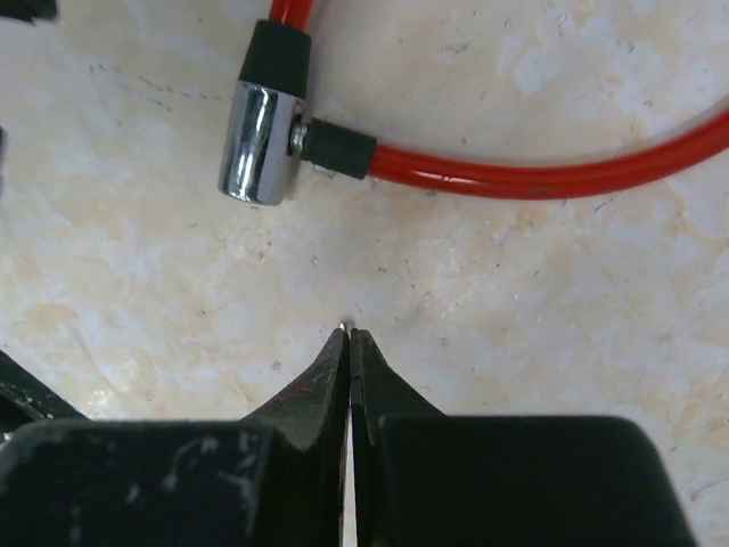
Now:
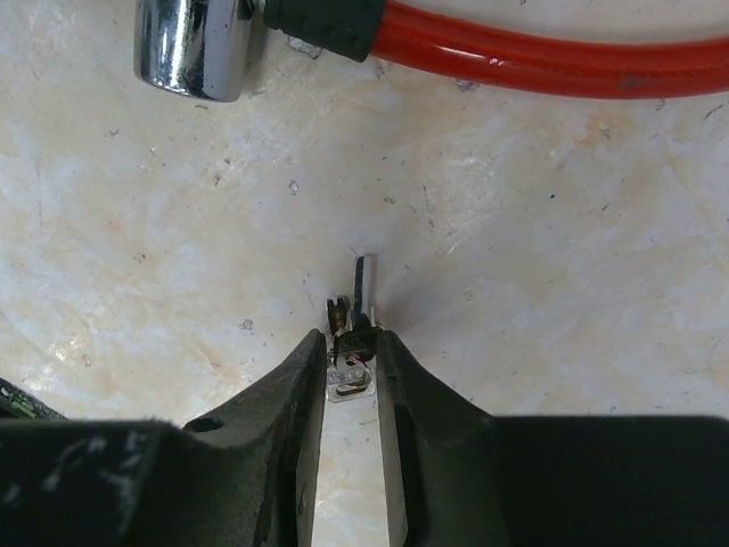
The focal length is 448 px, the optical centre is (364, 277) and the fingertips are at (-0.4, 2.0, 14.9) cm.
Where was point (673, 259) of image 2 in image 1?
[593, 310]
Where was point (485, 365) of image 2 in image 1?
[461, 397]
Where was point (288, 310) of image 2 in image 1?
[308, 354]
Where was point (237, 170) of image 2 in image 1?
[276, 249]
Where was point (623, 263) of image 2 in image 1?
[556, 314]
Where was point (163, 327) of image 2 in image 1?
[212, 368]
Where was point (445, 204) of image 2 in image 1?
[422, 272]
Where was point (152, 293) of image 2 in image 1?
[206, 340]
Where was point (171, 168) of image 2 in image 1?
[230, 248]
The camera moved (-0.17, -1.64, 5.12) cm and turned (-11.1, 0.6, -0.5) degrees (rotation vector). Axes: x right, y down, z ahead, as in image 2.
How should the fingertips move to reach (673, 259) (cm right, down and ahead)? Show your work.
Same point in image 1: (593, 310)
Lens distortion: small
Without the rotation = (593, 310) rotated by (11.1, -0.6, 0.5) degrees = (588, 225)
Disparity in x = 588 - 673 = -85 px
Pixels from centre = 588 - 364 = 224 px
Depth = (focal length * move right - pixels from centre * move ahead) / disparity = (448 * (-0.17) - 224 * 5.12) / (-85) = (-76.16 - 1146.88) / (-85) = -1223.04 / (-85) = 14.4 cm
Right of the camera ≈ 10.1 cm
Down from the camera ≈ -0.6 cm
Offset = (right, down, depth) - fingertips = (10.1, -0.6, 14.4) - (-0.4, 2.0, 14.9) = (10.5, -2.6, -0.5) cm
Between the fingers? no
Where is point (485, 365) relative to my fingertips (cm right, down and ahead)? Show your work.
Same point in image 1: (461, 397)
Lens distortion: small
Without the rotation = (461, 397) rotated by (11.1, -0.6, 0.5) degrees = (452, 308)
Disparity in y = 308 - 365 = -57 px
Pixels from centre = 308 - 277 = 31 px
Depth = (focal length * move down - pixels from centre * move ahead) / disparity = (448 * (-1.64) - 31 * 5.12) / (-57) = (-734.72 - 158.72) / (-57) = -893.44 / (-57) = 15.7 cm
Right of the camera = (x - centre x) * depth / focal length = (485 - 364) * 15.7 / 448 = 4.2 cm
Down from the camera = (y - centre y) * depth / focal length = (365 - 277) * 15.7 / 448 = 3.1 cm
Offset = (right, down, depth) - fingertips = (4.2, 3.1, 15.7) - (-0.4, 2.0, 14.9) = (4.6, 1.1, 0.8) cm
Between the fingers? maybe
